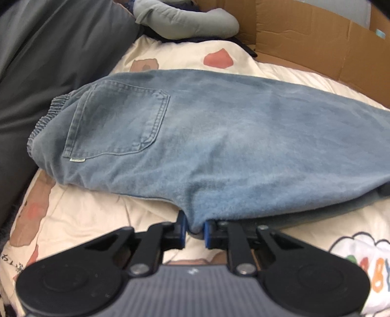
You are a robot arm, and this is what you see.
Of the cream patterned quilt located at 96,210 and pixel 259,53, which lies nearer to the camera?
cream patterned quilt located at 96,210

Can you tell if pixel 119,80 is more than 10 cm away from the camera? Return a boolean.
true

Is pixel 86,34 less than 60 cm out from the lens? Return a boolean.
true

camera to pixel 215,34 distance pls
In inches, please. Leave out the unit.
13.9

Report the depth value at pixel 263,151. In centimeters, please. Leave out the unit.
21.1

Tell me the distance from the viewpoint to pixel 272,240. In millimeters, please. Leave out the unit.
74

